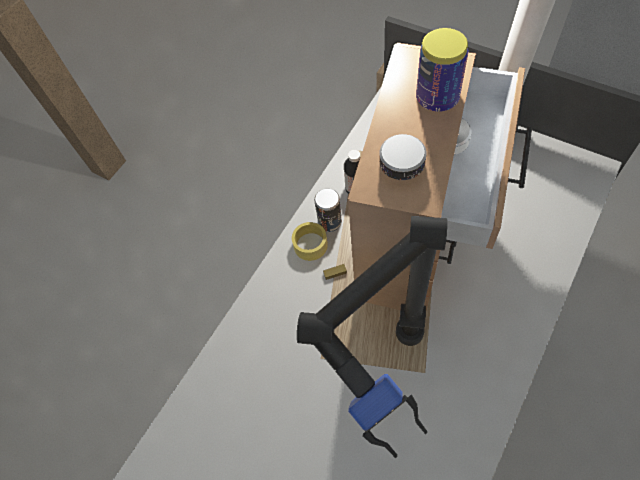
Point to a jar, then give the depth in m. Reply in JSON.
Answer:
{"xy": [441, 69], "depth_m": 0.993}

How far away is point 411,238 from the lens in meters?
0.881

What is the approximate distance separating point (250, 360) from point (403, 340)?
37.7 centimetres

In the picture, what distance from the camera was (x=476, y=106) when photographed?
47.54 inches

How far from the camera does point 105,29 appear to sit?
338.6 cm

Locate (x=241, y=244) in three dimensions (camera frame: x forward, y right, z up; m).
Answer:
(2.584, -0.364, -0.021)

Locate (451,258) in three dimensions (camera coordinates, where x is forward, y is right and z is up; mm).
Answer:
(1397, 330, -46)

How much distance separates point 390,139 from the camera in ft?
3.373

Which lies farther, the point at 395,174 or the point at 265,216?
the point at 265,216

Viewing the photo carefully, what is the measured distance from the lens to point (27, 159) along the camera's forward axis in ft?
9.649

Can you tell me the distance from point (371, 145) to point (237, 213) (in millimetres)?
1674

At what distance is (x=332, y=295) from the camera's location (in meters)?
1.435

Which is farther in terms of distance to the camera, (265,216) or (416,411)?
(265,216)

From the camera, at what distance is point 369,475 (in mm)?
1223

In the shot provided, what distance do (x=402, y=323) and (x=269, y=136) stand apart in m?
1.836

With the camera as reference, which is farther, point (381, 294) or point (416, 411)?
point (381, 294)

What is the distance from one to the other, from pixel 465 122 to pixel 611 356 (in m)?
1.525

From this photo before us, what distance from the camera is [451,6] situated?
322.9cm
